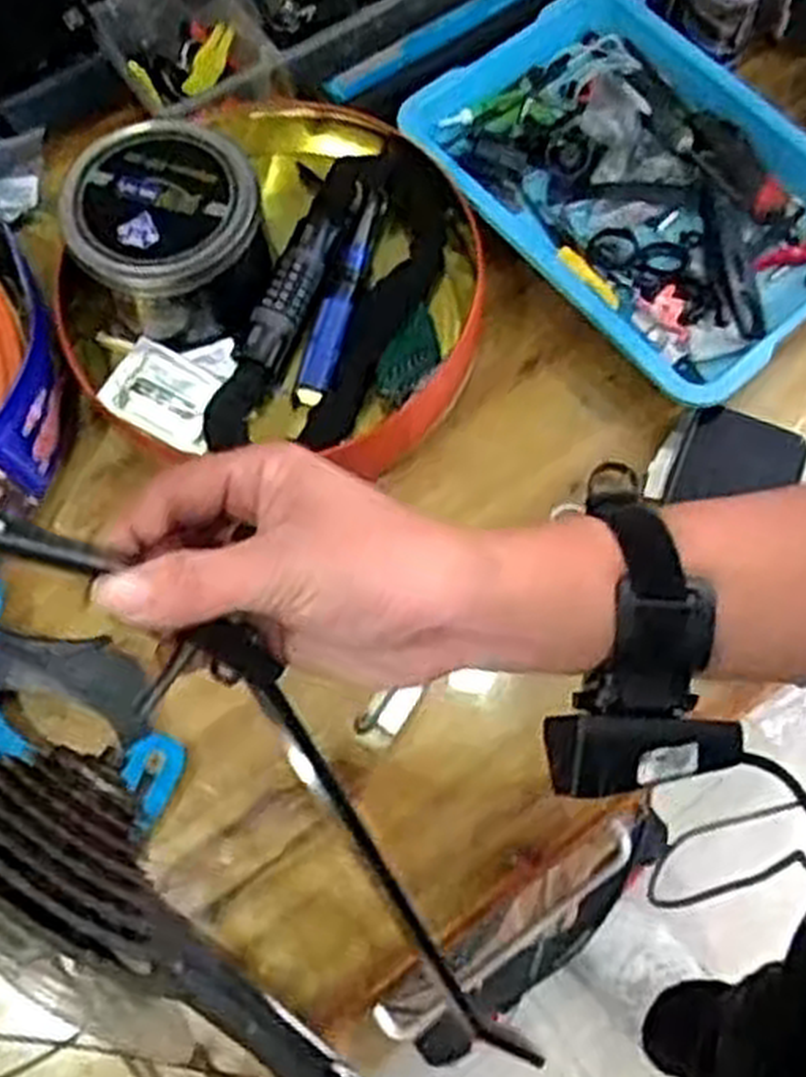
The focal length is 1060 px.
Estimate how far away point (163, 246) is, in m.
0.658
